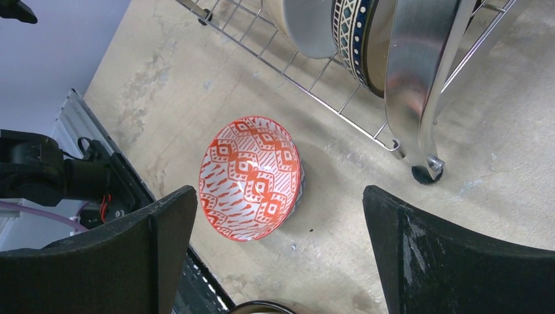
What's the distance to the spot at pixel <522, 104> from the camera position, in mm?
Approximately 211 mm.
Check whether the spot at pixel <359, 250> lies at a greater depth than the spot at pixel <429, 254>. Write 1 for yes and 0 for no.
1
ok so the spot at pixel <13, 142> and the spot at pixel <305, 170>, which one is further away from the camera in this shot
The spot at pixel <13, 142>.
What's the depth of the spot at pixel <40, 297> in this frame, in mm?
Approximately 56 mm.
What's the distance between the spot at pixel <262, 180> and the spot at pixel <429, 254>, in mm?
Approximately 234 mm.
